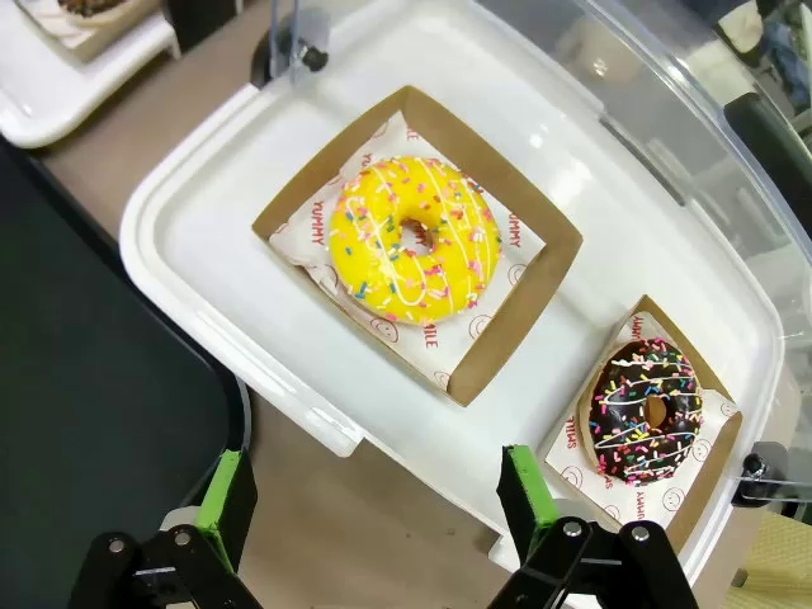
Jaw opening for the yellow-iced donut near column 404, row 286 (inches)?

about 3.4 inches

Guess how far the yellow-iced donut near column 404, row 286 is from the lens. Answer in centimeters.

about 22.5 centimeters

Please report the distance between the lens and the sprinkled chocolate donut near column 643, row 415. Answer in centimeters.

about 24.3 centimeters

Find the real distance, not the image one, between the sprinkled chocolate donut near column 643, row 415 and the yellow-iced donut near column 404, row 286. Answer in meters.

about 0.161 meters

